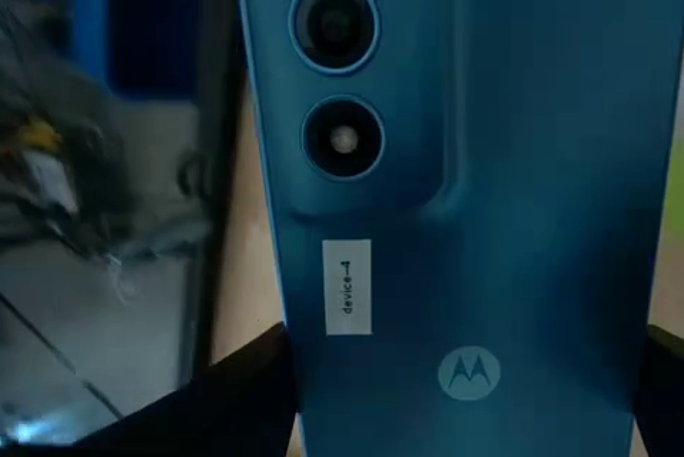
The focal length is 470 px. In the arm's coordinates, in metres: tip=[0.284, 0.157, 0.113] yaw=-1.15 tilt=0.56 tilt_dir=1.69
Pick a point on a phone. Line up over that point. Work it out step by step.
Phone: at (468, 258)
Spot straight below the gripper: (442, 343)
Error right in the picture ≈ 0.014 m
Error up in the picture ≈ 0.023 m
Picture right, in the arm's axes = (cos(yaw), sin(yaw)) = (cos(-1.15), sin(-1.15)) = (0.408, -0.913)
Picture up, in the arm's axes = (-sin(yaw), cos(yaw)) = (0.913, 0.408)
Move = error right · picture right + error up · picture up = 0.014 · (0.408, -0.913) + 0.023 · (0.913, 0.408) = (0.027, -0.003) m
Target = tip + move = (0.284, 0.157) + (0.027, -0.003) = (0.311, 0.154) m
Length of the move = √(0.027² + (-0.003)²) = 0.027 m
Already lined up (within 0.02 m)? 0.027 ≥ 0.02, so no
